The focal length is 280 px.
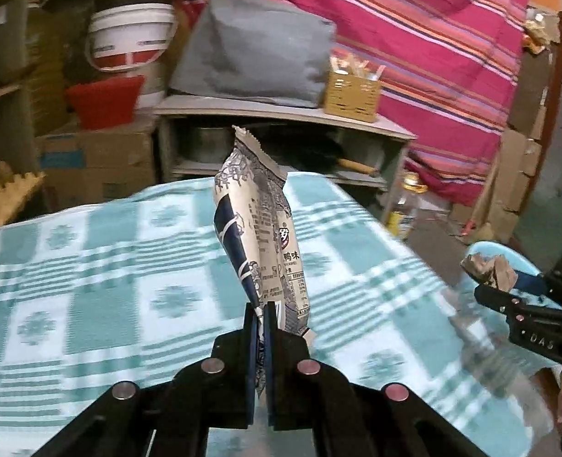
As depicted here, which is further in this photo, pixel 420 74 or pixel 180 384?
pixel 420 74

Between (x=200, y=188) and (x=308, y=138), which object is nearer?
(x=200, y=188)

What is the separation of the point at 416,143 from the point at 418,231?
47.7 cm

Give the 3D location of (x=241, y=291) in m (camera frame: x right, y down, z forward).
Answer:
(-0.040, 0.064, 0.284)

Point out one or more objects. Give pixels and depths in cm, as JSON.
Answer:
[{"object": "empty snack wrapper", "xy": [260, 234], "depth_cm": 12.5}, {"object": "white bucket", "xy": [131, 37], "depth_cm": 63.9}, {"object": "checked tablecloth", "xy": [76, 298], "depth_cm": 23.5}, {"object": "wad", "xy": [489, 269], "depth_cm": 20.9}]

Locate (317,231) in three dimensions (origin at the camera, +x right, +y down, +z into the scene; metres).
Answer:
(0.050, 0.004, 0.387)

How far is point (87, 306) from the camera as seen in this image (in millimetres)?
231

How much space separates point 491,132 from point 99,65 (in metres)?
1.850

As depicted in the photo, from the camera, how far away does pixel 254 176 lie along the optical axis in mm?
136

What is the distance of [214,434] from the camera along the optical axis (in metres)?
0.162

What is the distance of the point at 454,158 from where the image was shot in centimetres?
127.9

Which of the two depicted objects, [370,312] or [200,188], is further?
[200,188]

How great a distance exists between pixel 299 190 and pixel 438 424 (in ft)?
1.435

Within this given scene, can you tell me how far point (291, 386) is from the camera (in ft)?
0.235

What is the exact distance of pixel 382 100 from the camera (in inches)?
41.43

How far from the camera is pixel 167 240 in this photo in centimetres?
33.4

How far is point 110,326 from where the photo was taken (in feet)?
0.722

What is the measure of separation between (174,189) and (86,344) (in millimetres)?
262
